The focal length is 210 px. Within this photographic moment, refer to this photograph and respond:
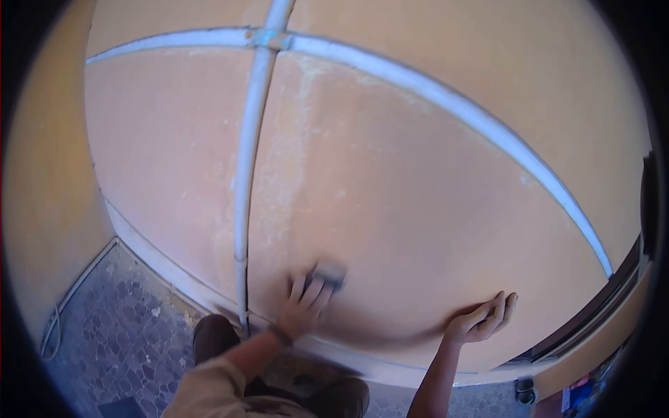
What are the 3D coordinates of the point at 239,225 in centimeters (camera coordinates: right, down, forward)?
(-13.0, 2.9, 28.8)

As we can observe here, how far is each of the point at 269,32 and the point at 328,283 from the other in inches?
12.35

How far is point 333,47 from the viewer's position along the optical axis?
0.158 meters

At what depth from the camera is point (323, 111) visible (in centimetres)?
18.6

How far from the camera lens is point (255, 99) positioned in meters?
0.184

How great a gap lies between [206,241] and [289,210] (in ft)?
0.741

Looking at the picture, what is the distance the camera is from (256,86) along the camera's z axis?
17.6 cm

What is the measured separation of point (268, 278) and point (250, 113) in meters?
0.283

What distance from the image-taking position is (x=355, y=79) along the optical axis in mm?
162

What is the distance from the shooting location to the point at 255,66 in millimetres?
164

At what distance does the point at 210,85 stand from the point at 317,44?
133 mm

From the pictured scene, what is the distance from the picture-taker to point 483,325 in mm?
239

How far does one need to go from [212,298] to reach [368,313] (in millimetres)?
508

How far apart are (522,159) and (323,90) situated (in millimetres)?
214

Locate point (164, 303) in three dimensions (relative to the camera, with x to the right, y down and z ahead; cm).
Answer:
(-67.9, 40.1, 61.3)

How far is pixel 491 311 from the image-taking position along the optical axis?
24.3 centimetres

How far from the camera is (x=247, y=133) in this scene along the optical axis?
20.8cm

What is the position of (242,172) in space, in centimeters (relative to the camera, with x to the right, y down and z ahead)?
(-10.4, -4.0, 23.7)
